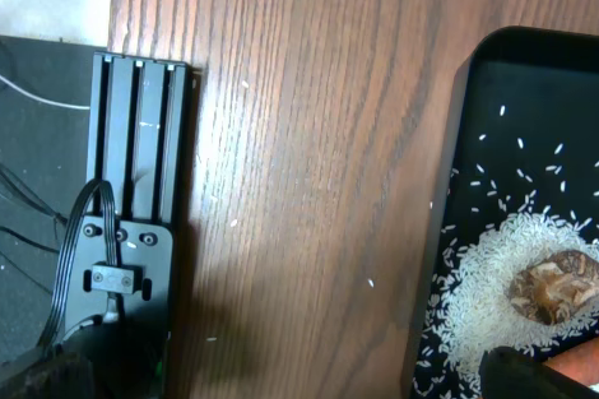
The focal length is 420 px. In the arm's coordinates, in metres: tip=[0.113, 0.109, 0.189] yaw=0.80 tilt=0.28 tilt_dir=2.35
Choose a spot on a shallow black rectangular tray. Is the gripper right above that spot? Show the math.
Shallow black rectangular tray: at (594, 92)
Going straight down, the gripper lands at: (284, 222)
Error right in the image ≈ 0.205 m
Error up in the image ≈ 0.090 m
Image right, in the arm's axes = (cos(yaw), sin(yaw)) = (cos(0.80), sin(0.80)) = (0.697, 0.717)
Image up, in the arm's axes = (-sin(yaw), cos(yaw)) = (-0.717, 0.697)
Move = error right · image right + error up · image up = 0.205 · (0.697, 0.717) + 0.090 · (-0.717, 0.697) = (0.078, 0.210) m
Goal = tip + move = (0.113, 0.109) + (0.078, 0.210) = (0.191, 0.319) m
Distance to move = √(0.078² + 0.210²) = 0.224 m
Lined up (within 0.02 m)? 0.224 ≥ 0.02, so no
